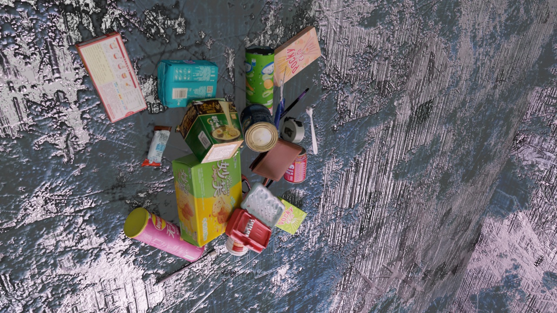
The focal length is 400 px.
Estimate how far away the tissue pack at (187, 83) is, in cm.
84.7
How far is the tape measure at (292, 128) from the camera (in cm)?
109.7
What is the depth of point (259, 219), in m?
1.033
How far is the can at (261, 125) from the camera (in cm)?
90.6
